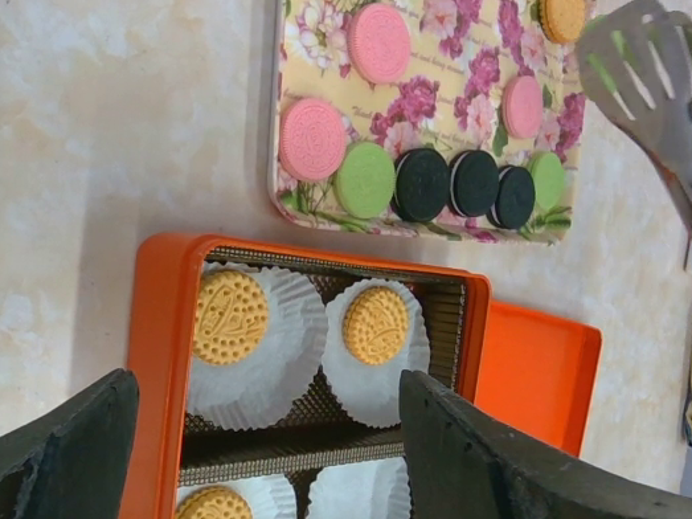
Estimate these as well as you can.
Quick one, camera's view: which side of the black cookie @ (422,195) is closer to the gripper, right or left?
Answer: left
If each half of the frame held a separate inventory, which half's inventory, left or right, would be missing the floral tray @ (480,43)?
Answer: left
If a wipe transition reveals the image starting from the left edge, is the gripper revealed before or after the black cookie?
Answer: before
